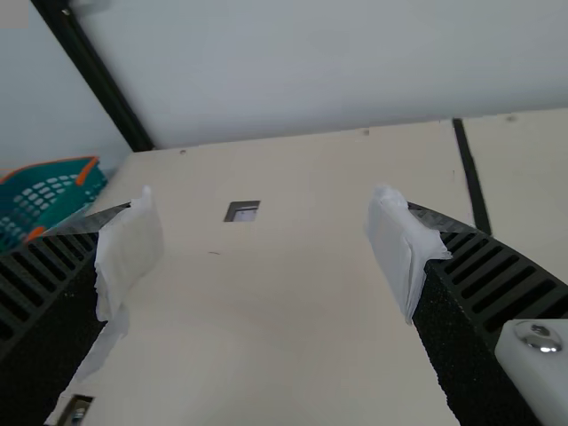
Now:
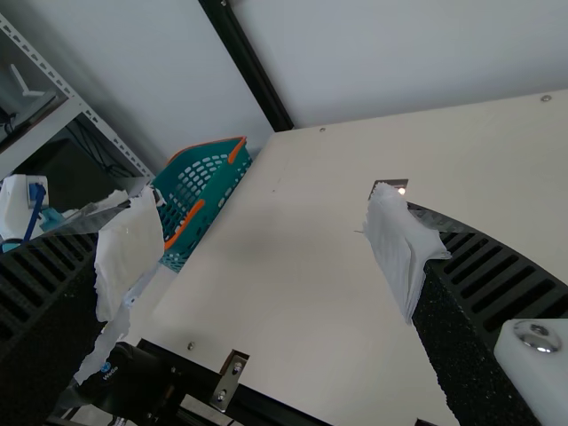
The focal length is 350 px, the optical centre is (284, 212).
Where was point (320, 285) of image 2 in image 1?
[175, 310]
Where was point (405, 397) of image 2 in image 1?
[254, 409]
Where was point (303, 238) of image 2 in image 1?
[158, 262]
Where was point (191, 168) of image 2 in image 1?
[31, 189]
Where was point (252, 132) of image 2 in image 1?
[106, 152]
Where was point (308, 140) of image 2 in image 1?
[167, 161]
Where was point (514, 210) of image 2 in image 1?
[344, 226]
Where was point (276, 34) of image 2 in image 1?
[129, 52]
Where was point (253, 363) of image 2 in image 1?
[99, 405]
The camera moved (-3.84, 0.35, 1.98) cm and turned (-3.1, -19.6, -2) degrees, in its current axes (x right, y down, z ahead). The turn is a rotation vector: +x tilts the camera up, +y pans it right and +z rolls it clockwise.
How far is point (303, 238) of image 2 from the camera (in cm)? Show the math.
In image 1: (158, 262)
Lens distortion: small
With the camera's turn undone = (158, 262) rotated by (3.1, 19.6, 2) degrees = (282, 238)
Shift in x = 282 − 303 = -21 px
Pixels from centre = 282 − 284 = -2 px
Depth = (focal length × move right − pixels from centre × move ahead) ÷ shift = (350 × (-3.84) − (-2) × 1.98) ÷ (-21) = (-1344 − (-3.96)) ÷ (-21) = -1340.04 ÷ (-21) = 63.8 cm
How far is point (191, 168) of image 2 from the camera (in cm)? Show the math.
In image 1: (31, 189)
Lens distortion: small
With the camera's turn undone = (31, 189) rotated by (3.1, 19.6, 2) degrees = (182, 169)
Shift in x = 182 − 191 = -9 px, too small to triangulate
Depth ≈ 105.1 cm
